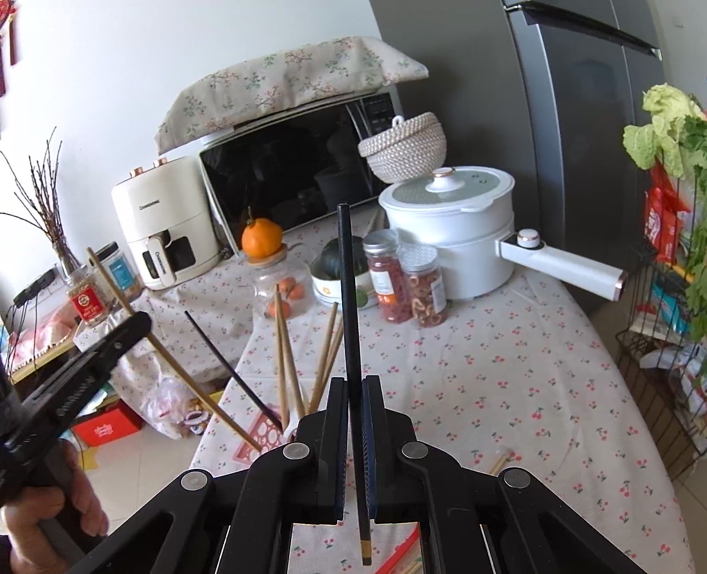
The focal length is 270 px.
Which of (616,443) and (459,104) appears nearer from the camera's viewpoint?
(616,443)

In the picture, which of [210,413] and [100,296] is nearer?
[100,296]

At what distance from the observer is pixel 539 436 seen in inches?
11.87

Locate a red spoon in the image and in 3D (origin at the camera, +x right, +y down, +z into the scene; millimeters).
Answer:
(404, 545), at (47, 239, 244)

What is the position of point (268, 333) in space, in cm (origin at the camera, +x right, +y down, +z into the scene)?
(-16.8, 7.0, 61.7)

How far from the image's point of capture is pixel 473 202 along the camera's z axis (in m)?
0.429

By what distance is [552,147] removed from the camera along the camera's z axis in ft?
1.687

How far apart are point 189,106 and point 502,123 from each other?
664mm

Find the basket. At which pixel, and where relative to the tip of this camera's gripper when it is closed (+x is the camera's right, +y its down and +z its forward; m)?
(260, 439), offset (-0.100, 0.114, 0.180)

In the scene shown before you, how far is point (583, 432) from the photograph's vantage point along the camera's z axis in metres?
0.279

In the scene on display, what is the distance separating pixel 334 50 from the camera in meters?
0.552

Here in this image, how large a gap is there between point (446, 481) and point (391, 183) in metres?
0.614

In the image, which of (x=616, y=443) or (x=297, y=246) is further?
(x=297, y=246)

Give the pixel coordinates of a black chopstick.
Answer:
(347,282)

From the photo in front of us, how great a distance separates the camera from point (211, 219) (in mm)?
754

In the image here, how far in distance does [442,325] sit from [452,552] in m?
0.481

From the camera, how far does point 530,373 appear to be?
14.91 inches

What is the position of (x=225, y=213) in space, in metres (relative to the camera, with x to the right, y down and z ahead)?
(-0.280, -0.181, 0.648)

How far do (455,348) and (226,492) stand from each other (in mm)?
435

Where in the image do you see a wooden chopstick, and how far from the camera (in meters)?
(499, 462), 0.295 meters

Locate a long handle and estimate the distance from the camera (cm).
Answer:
[571,268], 37.4 cm

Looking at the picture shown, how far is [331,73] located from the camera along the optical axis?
573 millimetres
